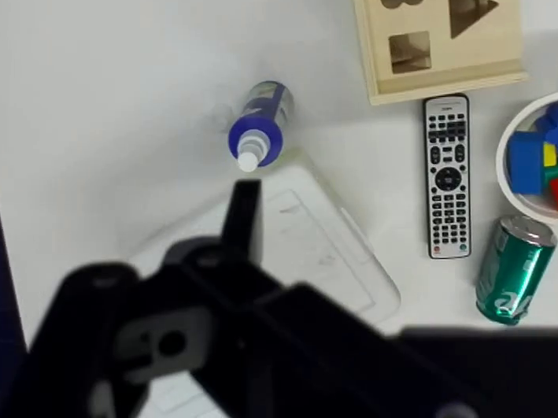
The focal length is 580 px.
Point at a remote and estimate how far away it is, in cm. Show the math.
Location: (445, 109)
Opposite edges: (426, 176), (467, 175)
Apparent span = √((467 - 426)² + (176 - 175)²) = 41 px
Real span ≈ 4.6 cm
Depth = focal length · real span / apparent span = 580 · 4.6 / 41 = 65.1 cm
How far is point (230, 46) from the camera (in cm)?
64.8
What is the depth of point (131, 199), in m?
0.715
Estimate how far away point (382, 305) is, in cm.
60.2
